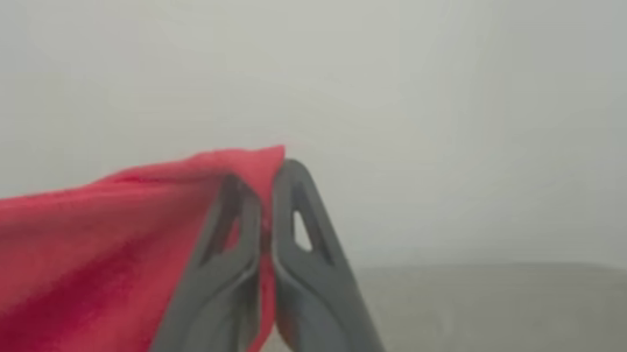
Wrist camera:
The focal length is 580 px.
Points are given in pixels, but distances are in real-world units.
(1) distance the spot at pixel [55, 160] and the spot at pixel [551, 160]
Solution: 51.4 centimetres
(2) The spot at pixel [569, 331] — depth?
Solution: 41.2 centimetres
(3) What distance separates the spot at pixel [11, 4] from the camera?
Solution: 50.2 centimetres
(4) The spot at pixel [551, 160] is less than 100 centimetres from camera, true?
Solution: yep
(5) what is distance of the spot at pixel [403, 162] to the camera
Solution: 59.6 centimetres
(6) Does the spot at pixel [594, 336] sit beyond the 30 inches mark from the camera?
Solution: nope
